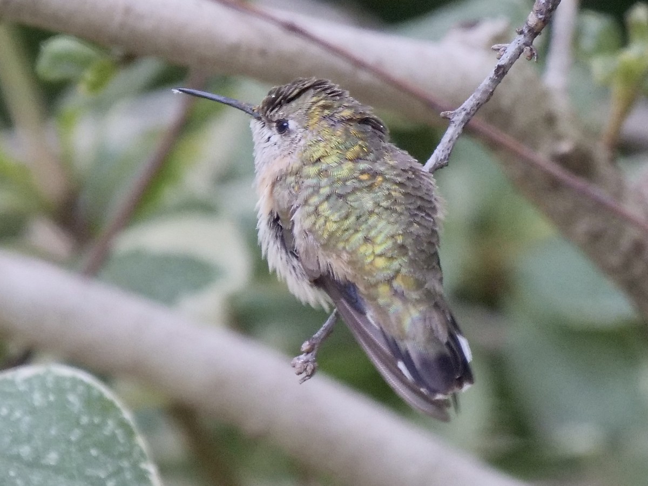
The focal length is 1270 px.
the green leaf seen at (182,262) depth from viewpoint: 0.319 meters.
the hummingbird seen at (356,236) ↔ pixel (215,262) distance: 0.116 meters.
farther one between the thin branch seen at (140,182) and the hummingbird seen at (356,236): The thin branch.
the thin branch seen at (140,182) distance from the green leaf seen at (182,262): 0.041 meters.
